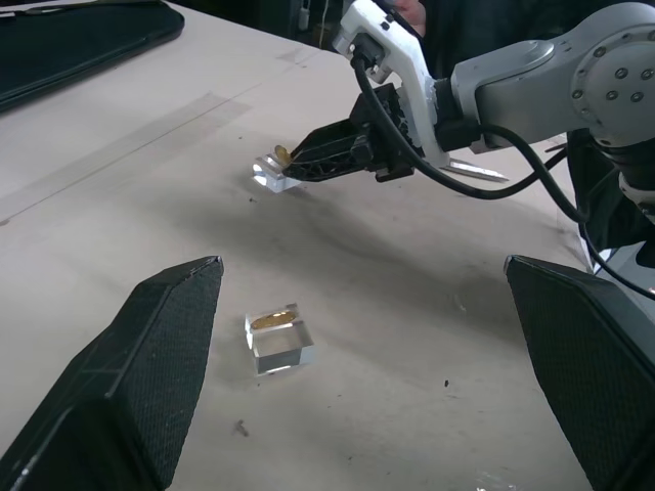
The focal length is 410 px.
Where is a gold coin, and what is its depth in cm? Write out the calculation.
Pixel: (276, 319)
Endpoints: (250, 326), (295, 314)
Size in the image = √((295 − 250)² + (326 − 314)²) = 47 px
Actual size ≈ 2.4 cm
Depth = focal length × actual size ÷ size in the image = 410 × 2.4 ÷ 47 = 20.9 cm
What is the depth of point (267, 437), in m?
0.18
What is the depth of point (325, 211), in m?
0.30
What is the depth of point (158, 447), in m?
0.07
